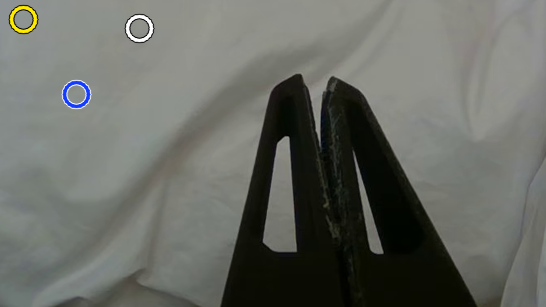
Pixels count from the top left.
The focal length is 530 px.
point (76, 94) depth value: 32.9cm
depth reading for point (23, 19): 33.7cm
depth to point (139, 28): 34.4cm
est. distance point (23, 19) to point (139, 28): 7.4cm
